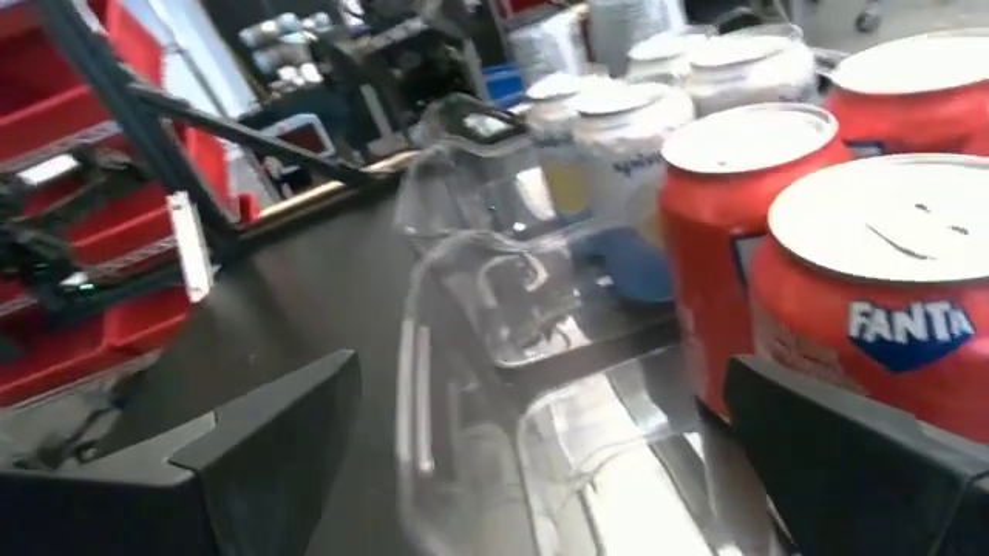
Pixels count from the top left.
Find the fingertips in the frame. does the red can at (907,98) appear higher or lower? Higher
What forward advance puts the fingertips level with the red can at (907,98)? 3.1 in
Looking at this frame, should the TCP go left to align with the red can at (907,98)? No
